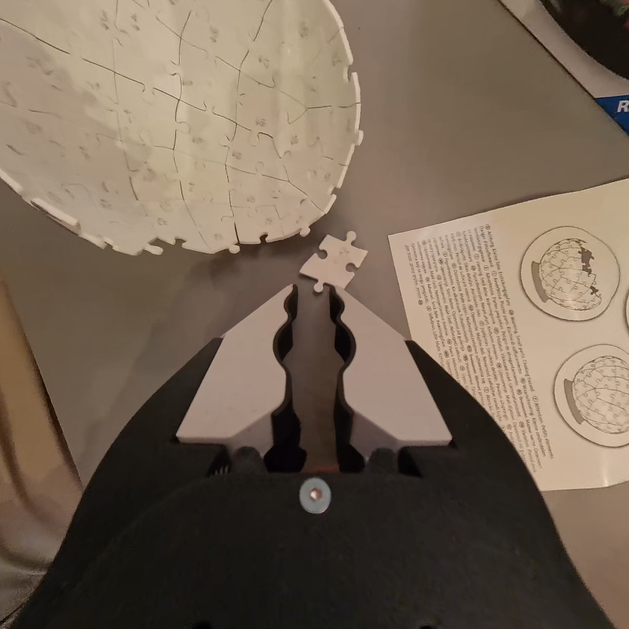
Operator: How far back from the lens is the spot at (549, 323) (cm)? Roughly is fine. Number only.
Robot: 14
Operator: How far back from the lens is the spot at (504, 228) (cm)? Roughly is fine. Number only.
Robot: 15
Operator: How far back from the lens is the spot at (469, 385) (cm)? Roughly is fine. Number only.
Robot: 14
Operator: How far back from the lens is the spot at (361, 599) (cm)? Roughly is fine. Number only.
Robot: 4
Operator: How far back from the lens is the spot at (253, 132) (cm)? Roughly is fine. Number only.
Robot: 14
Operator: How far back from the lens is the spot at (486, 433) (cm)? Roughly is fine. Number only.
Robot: 6
